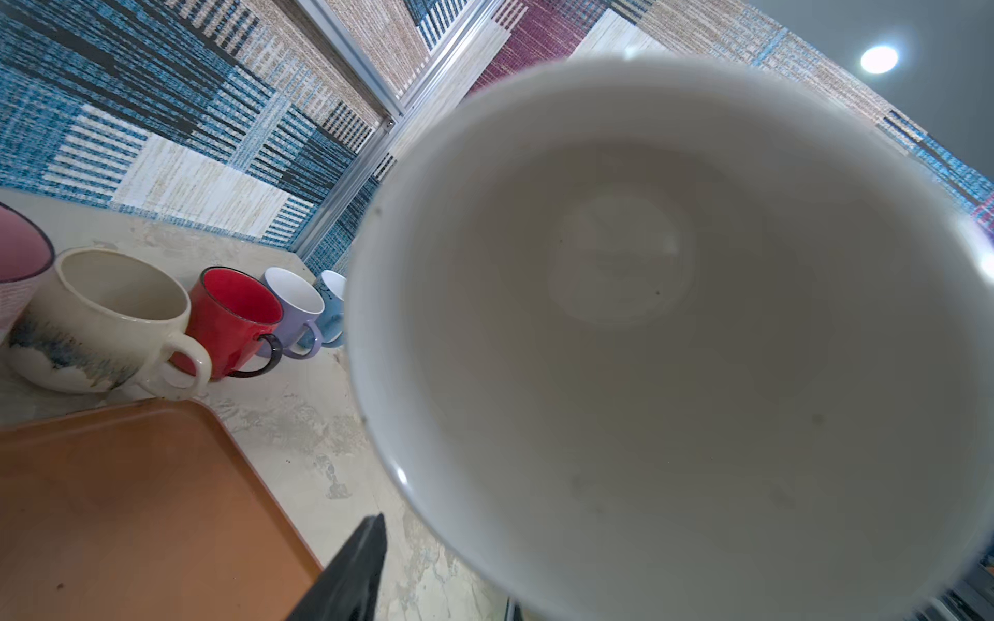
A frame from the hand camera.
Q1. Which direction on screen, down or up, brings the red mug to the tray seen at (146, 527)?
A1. Down

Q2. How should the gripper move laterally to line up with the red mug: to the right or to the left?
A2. Left

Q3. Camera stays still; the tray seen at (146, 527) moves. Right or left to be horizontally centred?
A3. Right

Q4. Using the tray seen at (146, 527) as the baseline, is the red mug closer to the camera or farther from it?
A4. Farther

